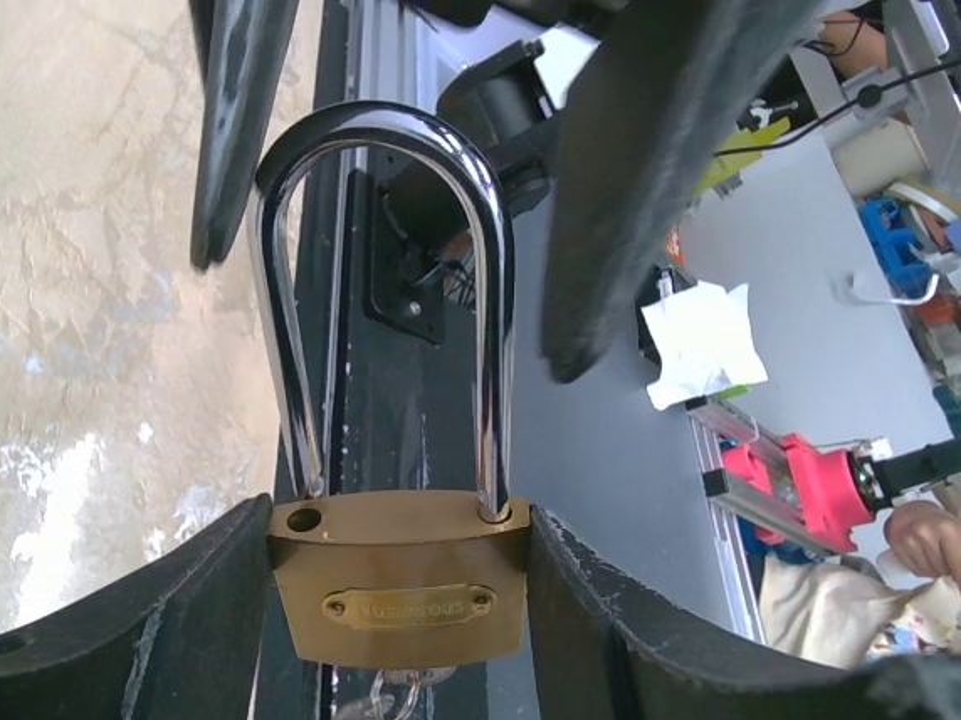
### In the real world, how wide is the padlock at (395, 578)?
I'd put it at 4.5 centimetres.

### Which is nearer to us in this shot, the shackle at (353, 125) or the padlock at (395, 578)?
Pretty sure it's the shackle.

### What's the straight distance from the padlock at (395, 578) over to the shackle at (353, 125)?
It comes to 8.8 centimetres.

